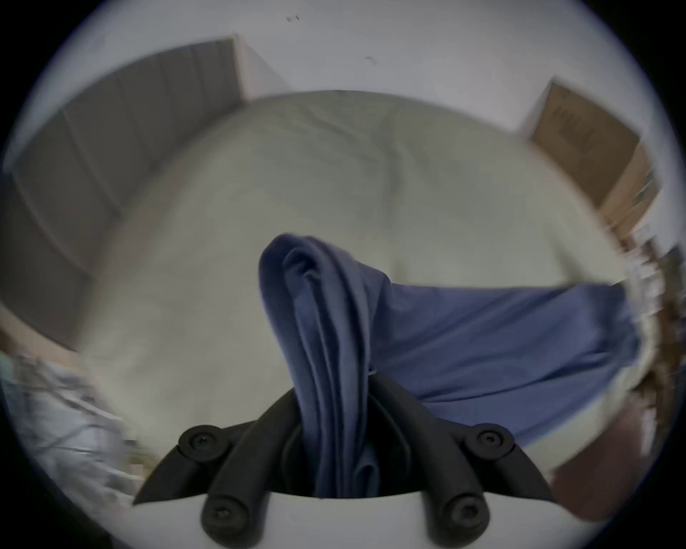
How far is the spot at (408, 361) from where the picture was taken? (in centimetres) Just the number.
16.1
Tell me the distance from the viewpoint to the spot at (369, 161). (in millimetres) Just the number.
291
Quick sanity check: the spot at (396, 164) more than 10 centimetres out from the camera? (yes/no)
Yes.
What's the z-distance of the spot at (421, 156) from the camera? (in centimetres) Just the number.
30.0
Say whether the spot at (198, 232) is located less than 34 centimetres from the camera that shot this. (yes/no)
Yes.
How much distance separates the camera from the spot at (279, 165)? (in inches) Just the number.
11.9
